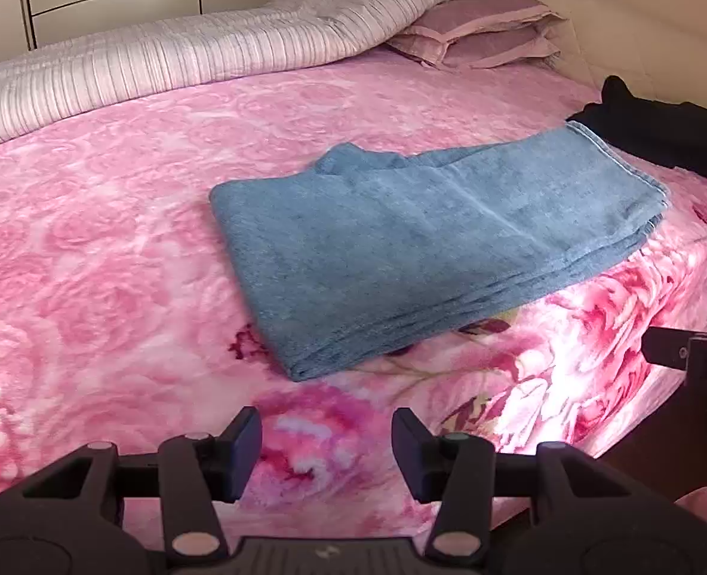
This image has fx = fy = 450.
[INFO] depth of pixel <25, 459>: 195 mm.
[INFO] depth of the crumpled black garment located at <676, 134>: 595 mm.
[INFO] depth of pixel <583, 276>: 351 mm.
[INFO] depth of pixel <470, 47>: 957 mm.
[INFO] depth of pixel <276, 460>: 226 mm.
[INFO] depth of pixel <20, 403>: 226 mm.
